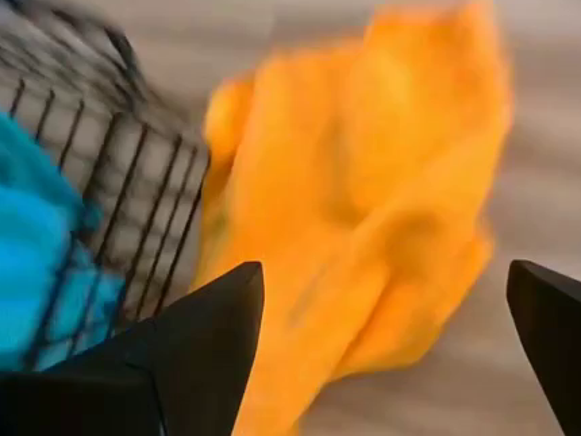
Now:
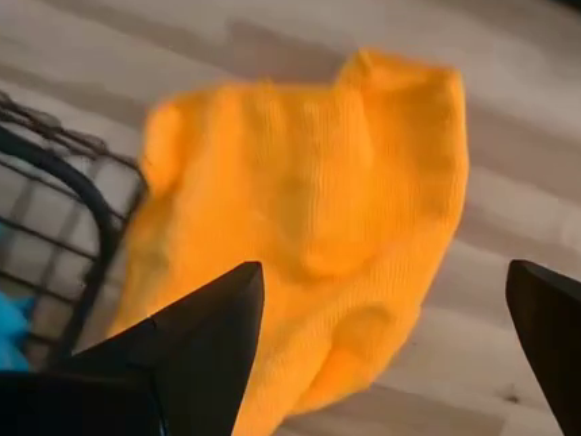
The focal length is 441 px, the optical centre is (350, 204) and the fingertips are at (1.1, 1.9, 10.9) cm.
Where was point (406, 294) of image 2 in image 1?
[455, 210]
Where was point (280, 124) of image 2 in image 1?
[317, 83]
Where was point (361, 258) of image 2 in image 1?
[404, 184]
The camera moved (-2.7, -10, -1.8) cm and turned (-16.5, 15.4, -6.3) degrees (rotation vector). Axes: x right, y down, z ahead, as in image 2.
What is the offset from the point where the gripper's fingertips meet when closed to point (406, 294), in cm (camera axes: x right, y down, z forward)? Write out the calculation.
Match in image 1: (455, 210)
Lens distortion: small
With the camera's turn undone = (455, 210) rotated by (16.5, -15.4, 6.3) degrees = (341, 86)
Disparity in y = 86 - 294 = -208 px
Pixels from centre = 86 - 204 = -118 px
Depth = (focal length × move down - pixels from centre × move ahead) / disparity = (441 × (-10) - (-118) × (-1.8)) / (-208) = (-4410 - 212.4) / (-208) = -4622.4 / (-208) = 22.2 cm
Right of the camera = (x - centre x) × depth / focal length = (406 - 350) × 22.2 / 441 = 2.8 cm
Down from the camera = (y - centre y) × depth / focal length = (294 - 204) × 22.2 / 441 = 4.5 cm
From the fingertips = (right, down, depth) - fingertips = (2.8, 4.5, 22.2) - (1.1, 1.9, 10.9) = (1.7, 2.6, 11.3) cm
Is that point where the fingertips would close? no
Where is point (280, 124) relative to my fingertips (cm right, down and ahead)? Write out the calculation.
Match in image 1: (317, 83)
Lens distortion: small
With the camera's turn undone = (317, 83) rotated by (16.5, -15.4, 6.3) degrees = (202, -94)
Disparity in y = -94 - 124 = -218 px
Pixels from centre = -94 - 204 = -298 px
Depth = (focal length × move down - pixels from centre × move ahead) / disparity = (441 × (-10) - (-298) × (-1.8)) / (-218) = (-4410 - 536.4) / (-218) = -4946.4 / (-218) = 22.7 cm
Right of the camera = (x - centre x) × depth / focal length = (280 - 350) × 22.7 / 441 = -3.6 cm
Down from the camera = (y - centre y) × depth / focal length = (124 - 204) × 22.7 / 441 = -4.1 cm
From the fingertips = (right, down, depth) - fingertips = (-3.6, -4.1, 22.7) - (1.1, 1.9, 10.9) = (-4.7, -6.0, 11.8) cm
Is that point where the fingertips would close? no
